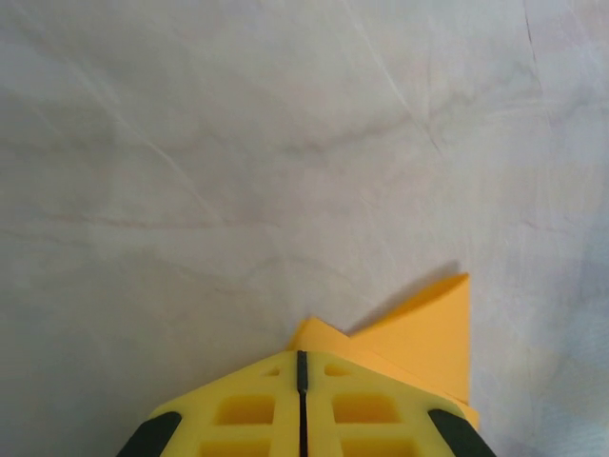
distance from the spot at pixel column 111, row 204 to the paper plane at column 428, row 328 is roughly 10.3 cm
The paper plane at column 428, row 328 sits 12.3 cm from the camera.
The spot at pixel column 543, row 133 sits 15.5 cm from the camera.
Looking through the camera, the spot at pixel column 382, row 332 is about 11.0 cm away.
Of the spot at pixel column 227, row 79 and the spot at pixel column 465, row 109, the one nearer the lens is the spot at pixel column 227, row 79.
The distance between the camera and the spot at pixel column 133, row 180 comes out to 6.6 cm.
The spot at pixel column 596, row 313 sits 23.2 cm from the camera.
Going straight from the spot at pixel column 382, row 332 to the spot at pixel column 133, row 180 covers 8.0 cm.
